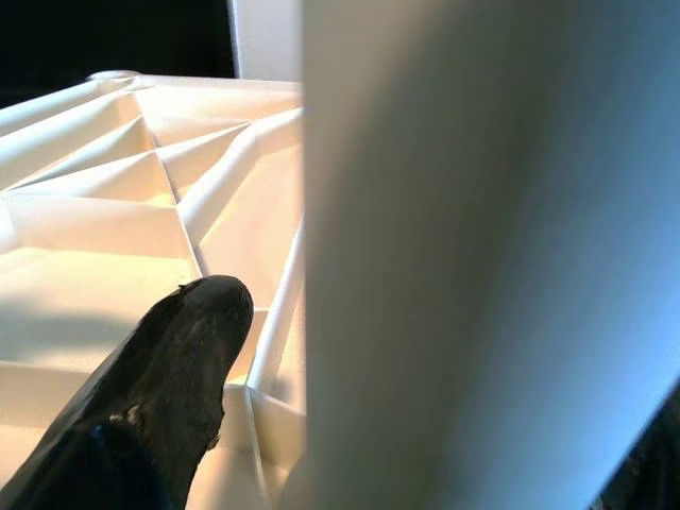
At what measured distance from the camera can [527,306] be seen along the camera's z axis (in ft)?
0.214

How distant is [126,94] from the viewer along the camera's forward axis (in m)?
0.383

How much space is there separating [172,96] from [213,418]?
0.367 m

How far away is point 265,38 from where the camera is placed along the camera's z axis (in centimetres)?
55.5

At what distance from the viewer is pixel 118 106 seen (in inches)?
14.60

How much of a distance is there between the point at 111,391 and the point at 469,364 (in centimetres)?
5.3

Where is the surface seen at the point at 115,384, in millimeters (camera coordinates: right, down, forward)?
(-32, 19, 60)

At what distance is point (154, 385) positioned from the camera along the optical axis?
0.200 ft

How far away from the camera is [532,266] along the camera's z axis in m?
0.068

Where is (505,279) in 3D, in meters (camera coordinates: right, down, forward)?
(0.027, 0.005, 0.069)

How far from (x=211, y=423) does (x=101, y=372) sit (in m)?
0.023

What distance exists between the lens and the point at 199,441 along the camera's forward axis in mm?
74

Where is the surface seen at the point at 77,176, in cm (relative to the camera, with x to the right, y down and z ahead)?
(-12.9, -3.6, 20.8)

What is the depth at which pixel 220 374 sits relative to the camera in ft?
0.272

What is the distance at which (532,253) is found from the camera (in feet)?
0.224
